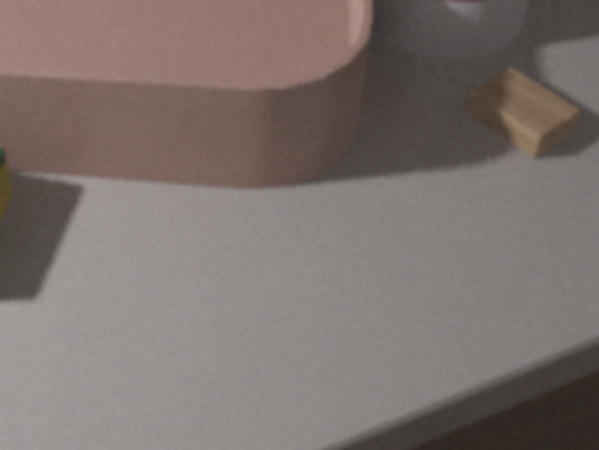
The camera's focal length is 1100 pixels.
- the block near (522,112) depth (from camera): 58 cm
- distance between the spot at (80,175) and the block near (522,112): 22 cm
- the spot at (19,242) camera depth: 52 cm
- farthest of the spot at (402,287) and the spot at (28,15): The spot at (28,15)
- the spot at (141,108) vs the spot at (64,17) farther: The spot at (64,17)
